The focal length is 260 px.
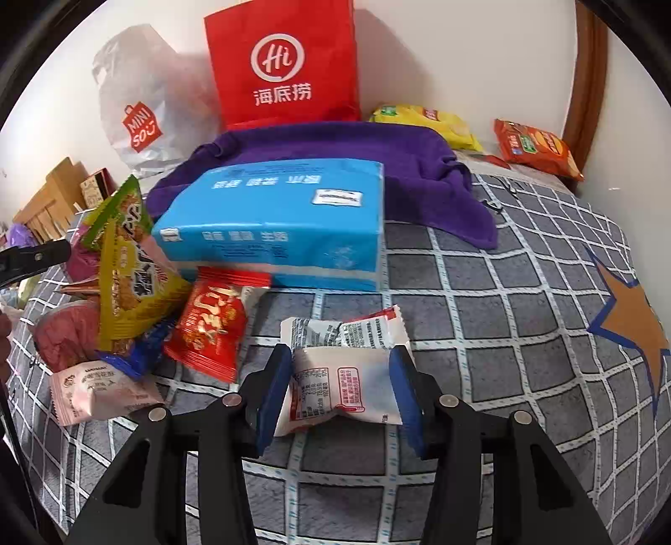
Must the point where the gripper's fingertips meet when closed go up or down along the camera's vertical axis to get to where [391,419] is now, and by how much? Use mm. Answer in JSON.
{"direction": "down", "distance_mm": 24}

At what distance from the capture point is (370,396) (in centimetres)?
10.8

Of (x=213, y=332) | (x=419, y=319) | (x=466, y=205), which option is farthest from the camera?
(x=466, y=205)

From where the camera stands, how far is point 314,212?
0.13 metres

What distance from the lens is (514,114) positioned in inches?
13.50

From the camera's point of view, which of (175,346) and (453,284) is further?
(453,284)

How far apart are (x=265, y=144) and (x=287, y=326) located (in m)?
0.35

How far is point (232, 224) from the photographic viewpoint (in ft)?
0.44

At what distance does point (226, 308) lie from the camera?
0.14 meters

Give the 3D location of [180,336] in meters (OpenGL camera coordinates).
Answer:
(-0.094, -0.029, -0.128)

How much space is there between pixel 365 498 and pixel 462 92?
1.854ft

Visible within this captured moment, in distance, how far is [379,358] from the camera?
0.385ft

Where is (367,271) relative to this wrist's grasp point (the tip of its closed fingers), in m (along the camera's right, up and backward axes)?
(0.014, 0.044, -0.017)

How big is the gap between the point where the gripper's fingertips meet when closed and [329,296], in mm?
46

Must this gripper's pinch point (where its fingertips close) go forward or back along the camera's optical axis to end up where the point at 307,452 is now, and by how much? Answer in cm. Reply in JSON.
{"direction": "back", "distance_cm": 3.0}

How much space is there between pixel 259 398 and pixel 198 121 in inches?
18.42

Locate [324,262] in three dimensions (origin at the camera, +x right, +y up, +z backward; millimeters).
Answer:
(-9, 13, -145)

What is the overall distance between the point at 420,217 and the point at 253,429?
194mm

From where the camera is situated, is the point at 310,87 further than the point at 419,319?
Yes

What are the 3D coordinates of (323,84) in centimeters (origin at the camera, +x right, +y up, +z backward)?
(-2.6, 29.1, -28.9)

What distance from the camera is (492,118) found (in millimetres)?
366

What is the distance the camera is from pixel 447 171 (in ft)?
0.69

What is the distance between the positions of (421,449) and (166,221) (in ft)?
0.62

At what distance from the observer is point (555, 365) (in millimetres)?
116

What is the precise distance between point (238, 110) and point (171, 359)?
39.5 centimetres

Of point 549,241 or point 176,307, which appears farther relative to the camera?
point 549,241

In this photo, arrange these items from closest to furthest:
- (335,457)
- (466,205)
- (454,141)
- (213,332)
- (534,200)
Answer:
(335,457), (213,332), (466,205), (534,200), (454,141)
